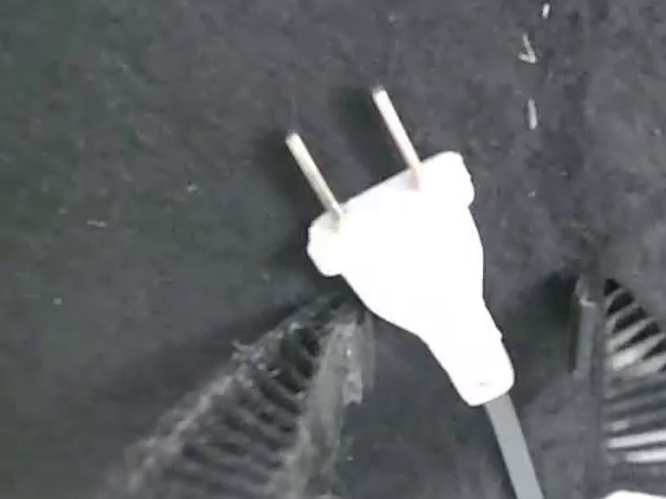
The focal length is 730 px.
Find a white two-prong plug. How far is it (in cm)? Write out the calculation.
Location: (404, 242)
Opposite edges: (322, 270), (479, 236)
Apparent span = sqrt((479 - 322)**2 + (270 - 236)**2) = 161 px
True span ~ 2.4 cm
Depth = focal length * true span / apparent span = 730 * 2.4 / 161 = 10.9 cm
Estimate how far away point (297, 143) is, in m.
0.102
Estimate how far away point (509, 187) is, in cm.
11.0
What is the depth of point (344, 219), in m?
0.106
